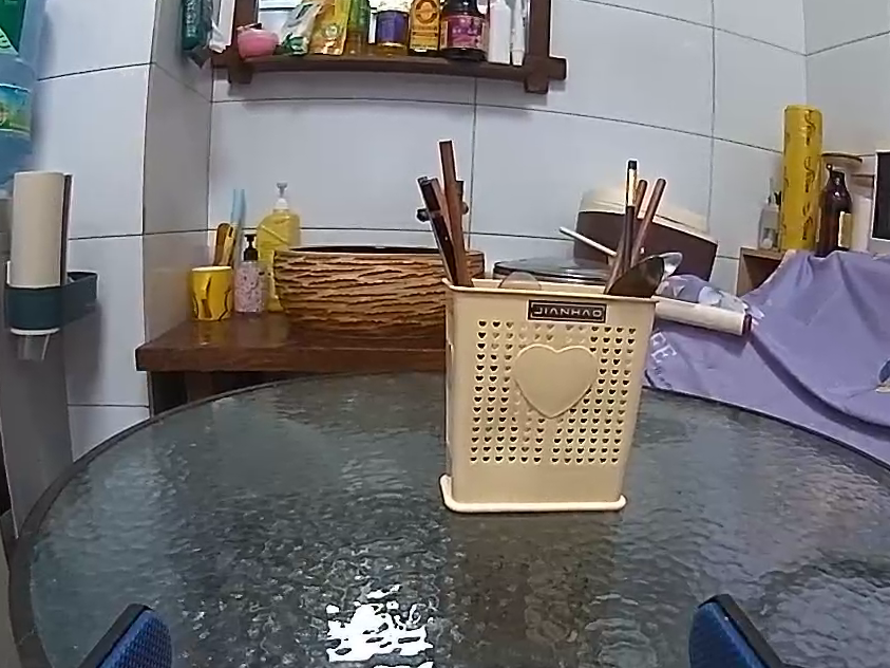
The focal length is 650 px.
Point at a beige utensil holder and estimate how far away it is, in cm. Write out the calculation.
Position in the image: (541, 368)
Edge pixels: (447, 396), (639, 401)
Size in the image = √((639 - 447)² + (401 - 396)²) = 192 px
Real size ≈ 13.4 cm
Depth = focal length · real size / size in the image = 650 · 13.4 / 192 = 45.4 cm
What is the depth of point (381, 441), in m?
0.589
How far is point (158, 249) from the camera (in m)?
1.052
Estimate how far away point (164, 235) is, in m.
1.073
